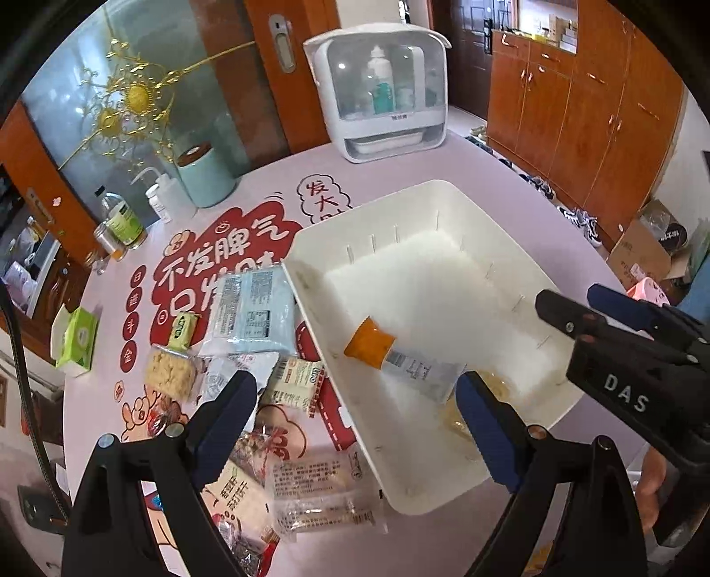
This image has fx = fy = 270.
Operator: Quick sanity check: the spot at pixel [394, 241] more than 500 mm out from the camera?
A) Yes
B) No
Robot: B) No
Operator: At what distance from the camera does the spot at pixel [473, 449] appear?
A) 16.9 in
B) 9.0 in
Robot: B) 9.0 in
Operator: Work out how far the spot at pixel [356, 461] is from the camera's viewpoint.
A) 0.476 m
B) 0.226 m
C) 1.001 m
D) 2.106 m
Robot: B) 0.226 m
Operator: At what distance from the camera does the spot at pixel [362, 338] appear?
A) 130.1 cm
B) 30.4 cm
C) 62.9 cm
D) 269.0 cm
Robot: B) 30.4 cm
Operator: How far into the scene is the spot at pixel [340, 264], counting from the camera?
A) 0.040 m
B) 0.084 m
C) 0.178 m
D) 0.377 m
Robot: D) 0.377 m
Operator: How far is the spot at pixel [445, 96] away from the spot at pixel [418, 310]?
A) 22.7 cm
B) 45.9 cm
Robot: B) 45.9 cm
